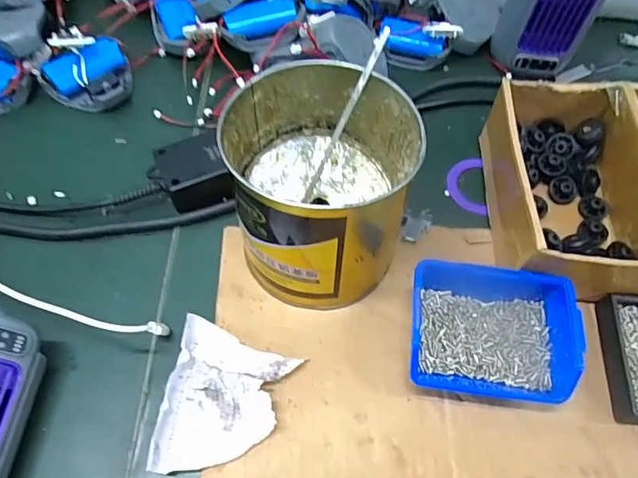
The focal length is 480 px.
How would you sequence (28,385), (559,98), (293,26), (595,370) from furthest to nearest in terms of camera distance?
(293,26), (559,98), (595,370), (28,385)

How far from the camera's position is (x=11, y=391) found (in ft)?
0.97

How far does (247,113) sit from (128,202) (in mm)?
142

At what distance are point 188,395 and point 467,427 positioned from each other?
19.2cm

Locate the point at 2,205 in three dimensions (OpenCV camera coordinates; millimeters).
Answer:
(-256, -26, 399)

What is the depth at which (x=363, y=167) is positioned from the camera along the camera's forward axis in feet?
1.22

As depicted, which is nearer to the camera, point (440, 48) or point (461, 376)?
point (461, 376)

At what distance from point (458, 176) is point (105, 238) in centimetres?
30.4

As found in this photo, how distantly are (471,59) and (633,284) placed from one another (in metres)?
0.29

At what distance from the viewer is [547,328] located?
0.34 meters

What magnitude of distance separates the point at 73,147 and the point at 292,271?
25.1cm

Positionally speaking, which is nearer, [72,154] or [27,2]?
[72,154]

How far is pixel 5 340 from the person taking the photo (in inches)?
11.86

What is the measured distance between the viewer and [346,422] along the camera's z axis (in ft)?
1.05

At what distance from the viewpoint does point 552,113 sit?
16.39 inches

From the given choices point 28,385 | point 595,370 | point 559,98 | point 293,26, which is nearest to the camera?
point 28,385

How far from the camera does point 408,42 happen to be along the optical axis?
0.50 meters

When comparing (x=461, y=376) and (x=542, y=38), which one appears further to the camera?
(x=542, y=38)

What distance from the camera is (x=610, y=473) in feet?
1.01

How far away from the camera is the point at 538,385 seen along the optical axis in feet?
1.04

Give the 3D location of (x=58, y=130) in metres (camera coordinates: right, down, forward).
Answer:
(-0.235, -0.097, 0.448)

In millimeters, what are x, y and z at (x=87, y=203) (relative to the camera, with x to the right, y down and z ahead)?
(-191, -29, 408)

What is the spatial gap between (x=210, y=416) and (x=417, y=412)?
0.14m
